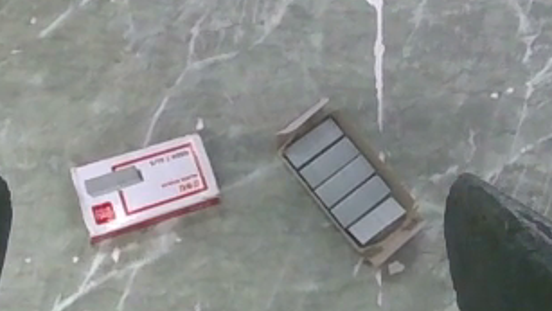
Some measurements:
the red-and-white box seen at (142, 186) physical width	0.038 m.
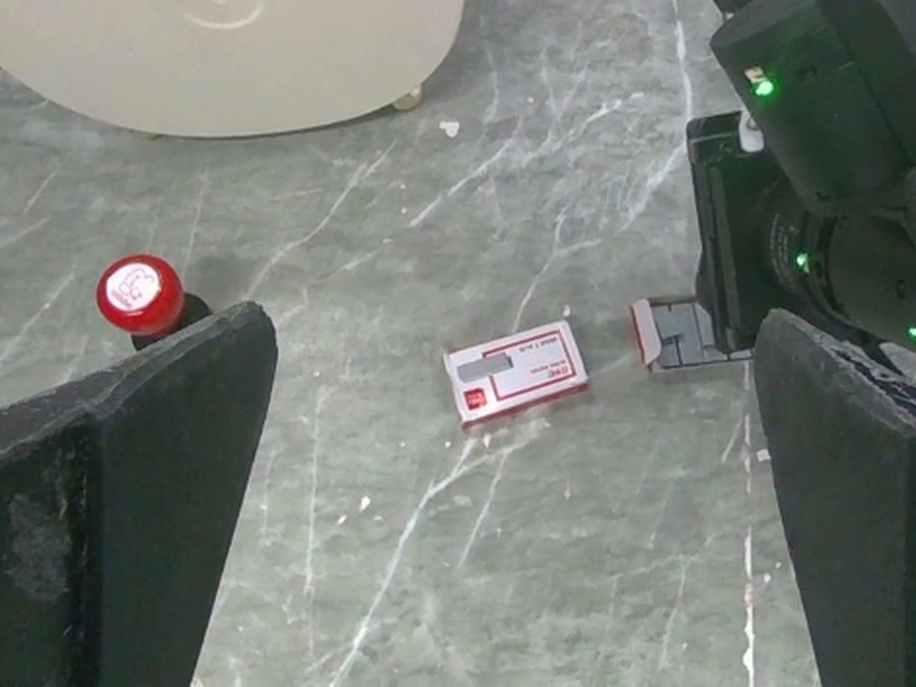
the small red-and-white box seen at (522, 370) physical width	0.037 m.
